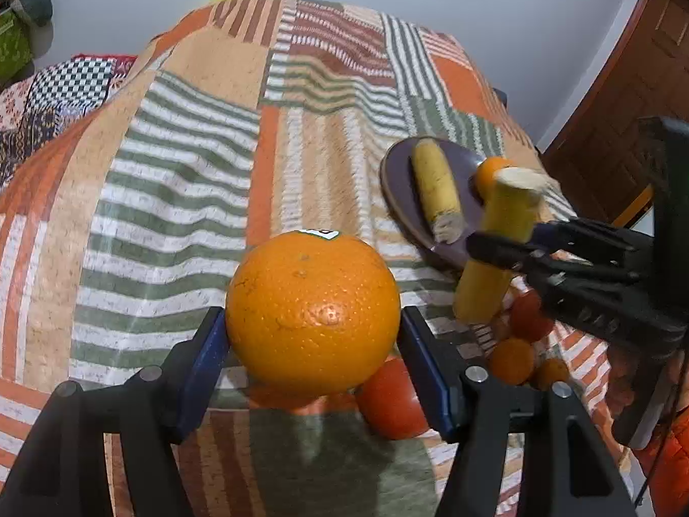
If they were exactly equal in size, which would fill more of the frame: the red tomato at [527, 319] or the large orange at [313, 303]?
Answer: The large orange.
Sweeping the red tomato at [527, 319] farther from the large orange at [313, 303]: fingers go on which side of the red tomato at [527, 319], left or right, in the camera view?
Answer: Left.
